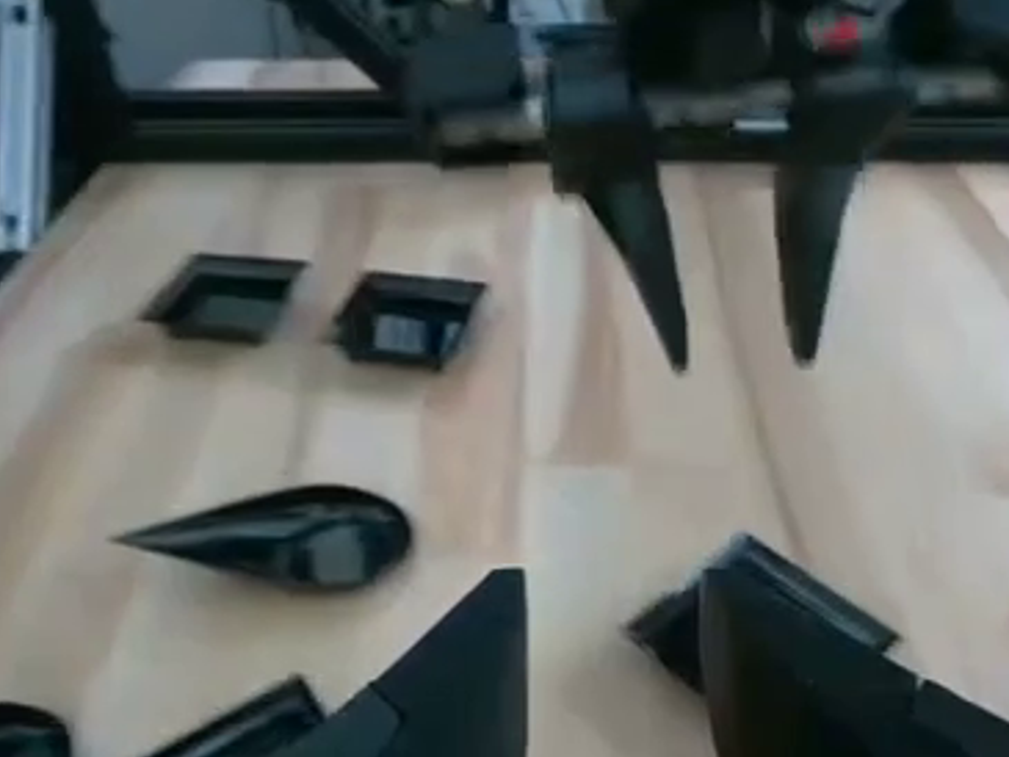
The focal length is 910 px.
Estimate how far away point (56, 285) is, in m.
0.46
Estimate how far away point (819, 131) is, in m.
0.25
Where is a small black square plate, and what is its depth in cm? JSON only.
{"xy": [225, 299], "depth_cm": 43.6}
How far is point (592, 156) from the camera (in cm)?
25.9
